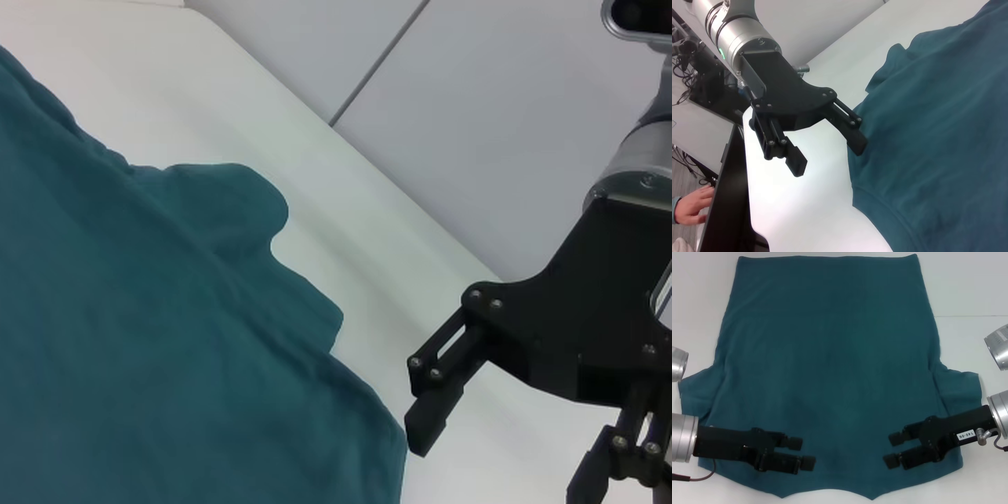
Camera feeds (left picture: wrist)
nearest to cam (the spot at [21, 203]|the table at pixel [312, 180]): the spot at [21, 203]
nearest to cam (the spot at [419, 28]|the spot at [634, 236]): the spot at [634, 236]
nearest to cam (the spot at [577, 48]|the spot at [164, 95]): the spot at [164, 95]
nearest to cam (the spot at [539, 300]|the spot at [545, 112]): the spot at [539, 300]
